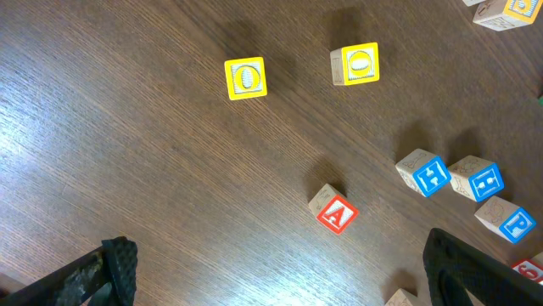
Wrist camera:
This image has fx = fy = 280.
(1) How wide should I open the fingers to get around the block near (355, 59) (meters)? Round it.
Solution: I'd estimate 0.04 meters.
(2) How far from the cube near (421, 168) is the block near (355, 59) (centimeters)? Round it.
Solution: It's about 12 centimeters.
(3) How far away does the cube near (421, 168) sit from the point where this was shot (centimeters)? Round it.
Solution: The depth is 25 centimeters.
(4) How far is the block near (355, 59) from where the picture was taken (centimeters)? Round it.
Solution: The depth is 22 centimeters.
